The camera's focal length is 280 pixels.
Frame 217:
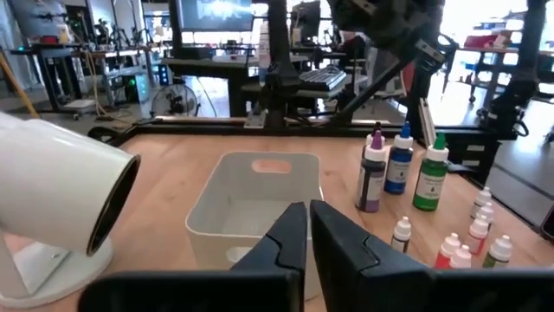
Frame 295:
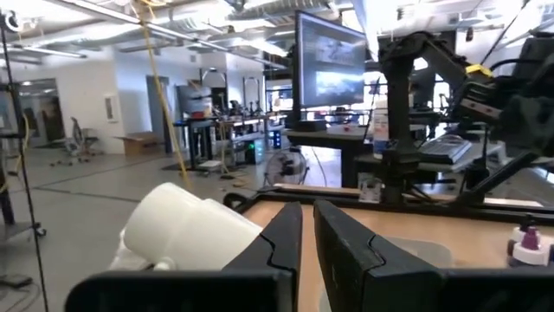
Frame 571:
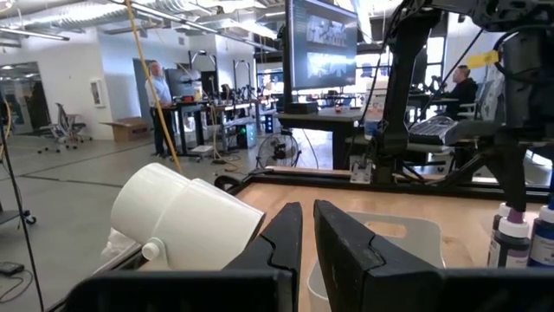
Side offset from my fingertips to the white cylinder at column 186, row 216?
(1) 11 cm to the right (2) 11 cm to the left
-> 2
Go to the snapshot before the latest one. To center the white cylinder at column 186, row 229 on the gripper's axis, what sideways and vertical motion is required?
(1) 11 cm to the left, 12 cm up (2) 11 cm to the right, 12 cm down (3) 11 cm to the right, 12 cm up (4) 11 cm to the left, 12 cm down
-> 4
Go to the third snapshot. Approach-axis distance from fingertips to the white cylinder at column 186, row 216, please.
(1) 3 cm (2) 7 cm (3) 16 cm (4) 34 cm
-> 3
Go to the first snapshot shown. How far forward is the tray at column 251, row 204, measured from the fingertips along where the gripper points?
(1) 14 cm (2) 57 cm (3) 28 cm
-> 3
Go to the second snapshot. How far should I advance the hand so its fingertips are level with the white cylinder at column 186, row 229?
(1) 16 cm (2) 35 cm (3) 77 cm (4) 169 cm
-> 1
